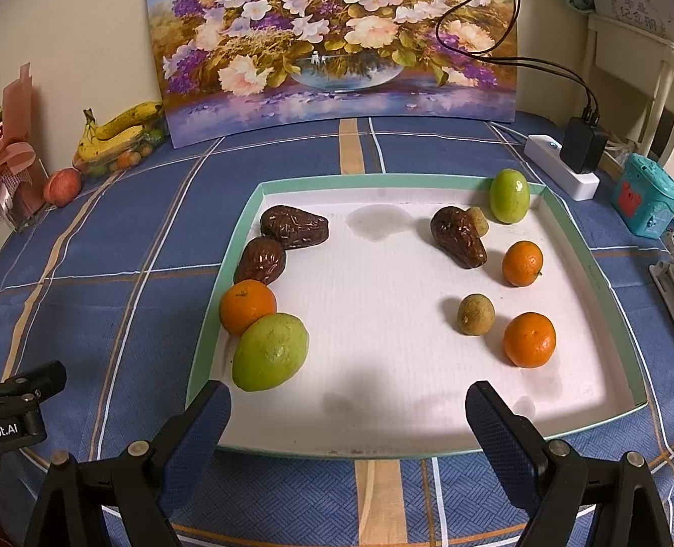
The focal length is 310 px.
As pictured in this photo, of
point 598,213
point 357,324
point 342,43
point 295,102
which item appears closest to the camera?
point 357,324

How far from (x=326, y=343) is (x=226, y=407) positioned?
0.336 feet

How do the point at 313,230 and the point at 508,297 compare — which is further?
the point at 313,230

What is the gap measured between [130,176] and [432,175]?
471mm

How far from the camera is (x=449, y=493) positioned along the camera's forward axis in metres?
0.128

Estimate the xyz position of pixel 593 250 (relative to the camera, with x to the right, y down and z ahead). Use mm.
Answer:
(258, -30, 232)

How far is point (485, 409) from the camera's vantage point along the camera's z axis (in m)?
0.085

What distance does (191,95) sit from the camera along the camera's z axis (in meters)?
0.404

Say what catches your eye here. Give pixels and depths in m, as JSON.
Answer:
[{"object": "large green fruit", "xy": [271, 351], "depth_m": 0.164}, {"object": "power strip", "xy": [561, 167], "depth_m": 0.295}, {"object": "flower painting", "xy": [332, 38], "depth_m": 0.360}, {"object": "small brownish fruit", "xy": [475, 313], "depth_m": 0.177}]

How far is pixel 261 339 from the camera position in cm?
16.8

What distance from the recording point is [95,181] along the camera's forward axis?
0.457m

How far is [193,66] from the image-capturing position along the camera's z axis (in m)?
0.374

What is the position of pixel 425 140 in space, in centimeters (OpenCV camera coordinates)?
(11.4, -17.8, 37.0)

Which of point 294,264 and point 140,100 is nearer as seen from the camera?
point 294,264

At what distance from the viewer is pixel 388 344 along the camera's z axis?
0.193 m

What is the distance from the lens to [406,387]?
0.173 metres

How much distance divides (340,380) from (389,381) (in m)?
0.030

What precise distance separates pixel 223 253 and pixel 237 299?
94 mm
